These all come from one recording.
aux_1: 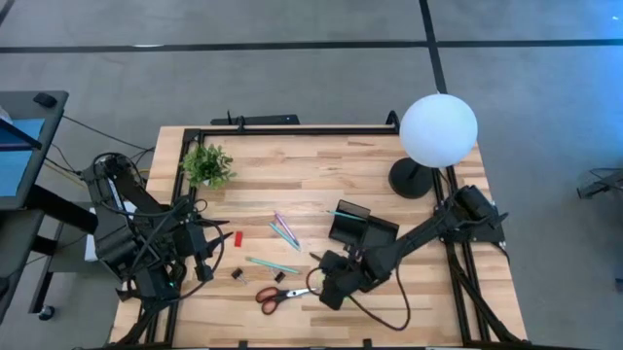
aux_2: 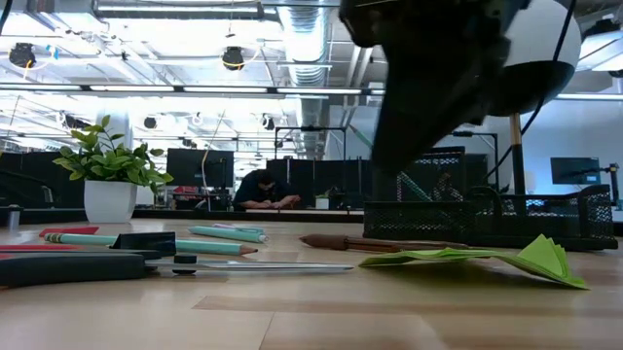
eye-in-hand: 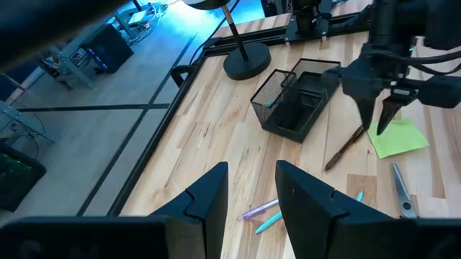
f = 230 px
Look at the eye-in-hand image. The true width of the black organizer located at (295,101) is 6 inches.
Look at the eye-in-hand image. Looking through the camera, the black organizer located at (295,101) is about 22 inches away.
